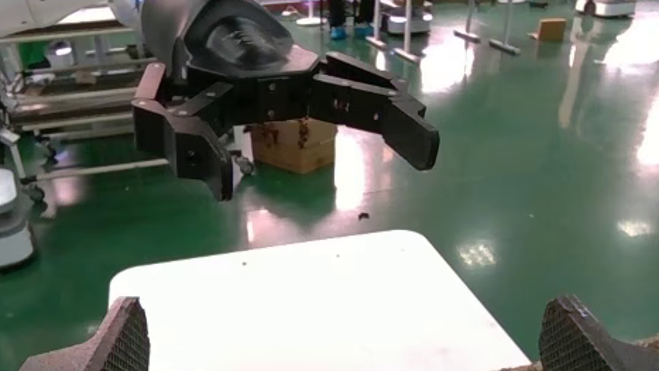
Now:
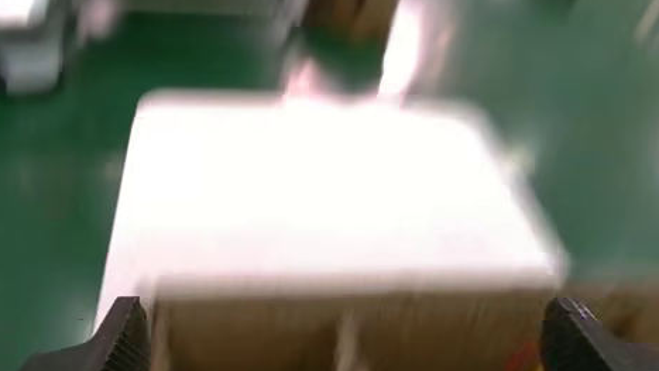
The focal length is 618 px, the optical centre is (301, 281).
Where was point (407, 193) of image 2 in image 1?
[371, 316]
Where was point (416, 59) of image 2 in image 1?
[364, 190]
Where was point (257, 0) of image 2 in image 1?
hidden
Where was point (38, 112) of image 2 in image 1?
[16, 288]
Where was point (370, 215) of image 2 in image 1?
[341, 341]
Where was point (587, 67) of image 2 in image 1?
[519, 162]
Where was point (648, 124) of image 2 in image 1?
[586, 204]
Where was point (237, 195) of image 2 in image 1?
[216, 344]
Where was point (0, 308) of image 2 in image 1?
out of view
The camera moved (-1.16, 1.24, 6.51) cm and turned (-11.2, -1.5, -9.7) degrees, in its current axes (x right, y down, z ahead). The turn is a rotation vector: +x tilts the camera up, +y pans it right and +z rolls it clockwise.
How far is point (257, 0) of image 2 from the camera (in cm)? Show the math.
Match in image 1: hidden, so can't triangulate
Depth by eye ≈ 280.7 cm
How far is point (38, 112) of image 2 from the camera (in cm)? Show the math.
Match in image 1: (16, 288)
Lens distortion: small
Corrected for the turn = (16, 288) rotated by (11.2, 1.5, 9.7) degrees = (42, 119)
Disparity in y = 119 - 112 = 7 px, too small to triangulate
Depth by eye ≈ 210.1 cm
